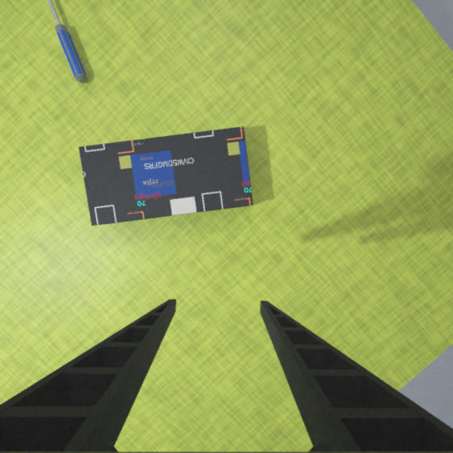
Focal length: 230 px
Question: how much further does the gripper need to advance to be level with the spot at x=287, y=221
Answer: 0.124 m

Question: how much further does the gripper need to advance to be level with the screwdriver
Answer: 0.105 m

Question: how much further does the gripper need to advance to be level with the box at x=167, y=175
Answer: 0.092 m

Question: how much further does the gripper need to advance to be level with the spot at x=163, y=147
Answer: 0.091 m

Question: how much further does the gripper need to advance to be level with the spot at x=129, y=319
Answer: 0.131 m

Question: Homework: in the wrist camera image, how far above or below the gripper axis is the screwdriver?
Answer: 0.249 m up

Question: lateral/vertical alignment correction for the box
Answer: 0.056 m left, 0.107 m up

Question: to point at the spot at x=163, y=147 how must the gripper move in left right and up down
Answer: 0.059 m left, 0.136 m up

